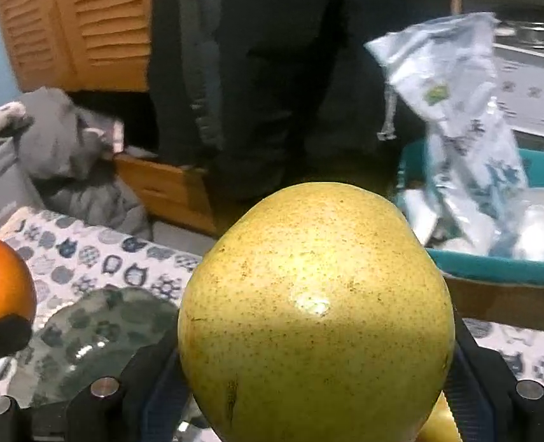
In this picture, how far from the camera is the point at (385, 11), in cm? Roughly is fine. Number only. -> 50
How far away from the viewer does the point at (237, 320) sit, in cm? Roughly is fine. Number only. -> 8
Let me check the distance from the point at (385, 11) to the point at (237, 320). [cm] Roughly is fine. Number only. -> 55
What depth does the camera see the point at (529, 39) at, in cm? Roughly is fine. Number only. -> 59
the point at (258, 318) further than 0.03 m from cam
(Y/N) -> Y
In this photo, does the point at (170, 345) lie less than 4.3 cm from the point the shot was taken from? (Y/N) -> N
